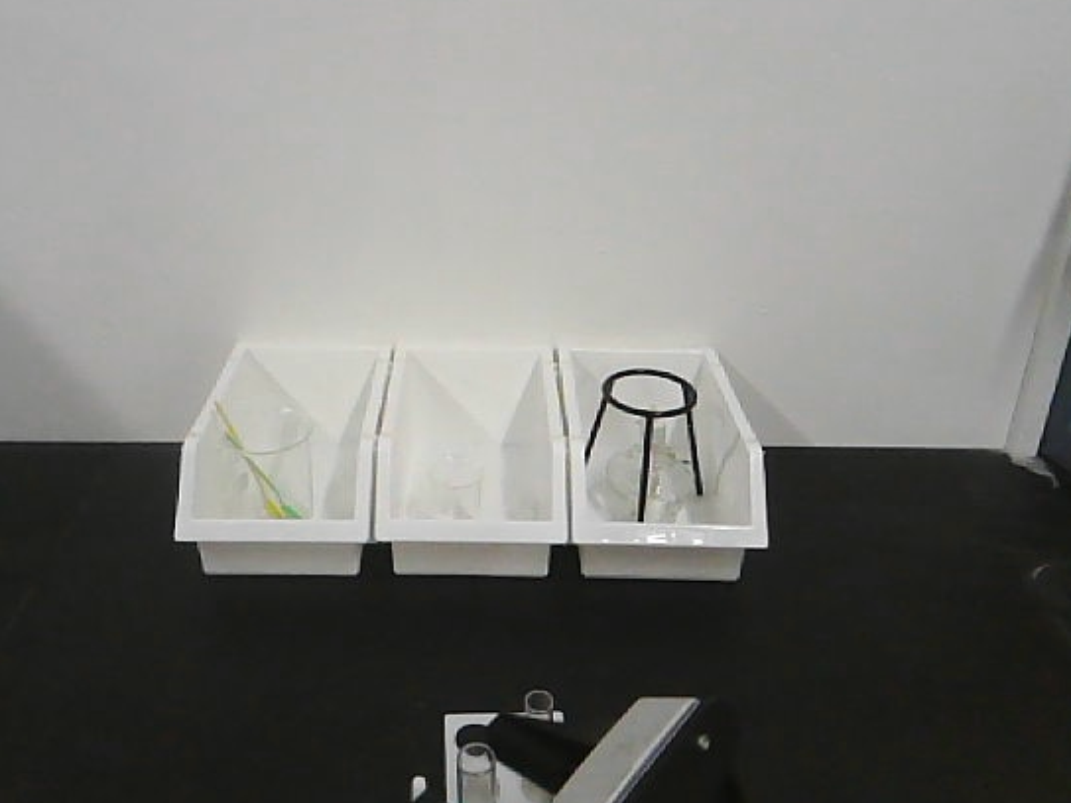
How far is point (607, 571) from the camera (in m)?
0.799
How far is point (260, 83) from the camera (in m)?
0.854
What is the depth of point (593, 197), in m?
0.892
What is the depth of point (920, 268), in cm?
92.4
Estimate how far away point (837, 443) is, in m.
1.001
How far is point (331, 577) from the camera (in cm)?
80.6
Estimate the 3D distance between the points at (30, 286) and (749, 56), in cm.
70.4
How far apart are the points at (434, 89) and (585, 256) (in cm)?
20.9
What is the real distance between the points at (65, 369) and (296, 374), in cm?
23.7
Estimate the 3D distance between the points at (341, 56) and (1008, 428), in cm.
74.8
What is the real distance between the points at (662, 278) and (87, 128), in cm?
54.8
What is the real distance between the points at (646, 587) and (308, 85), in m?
0.522
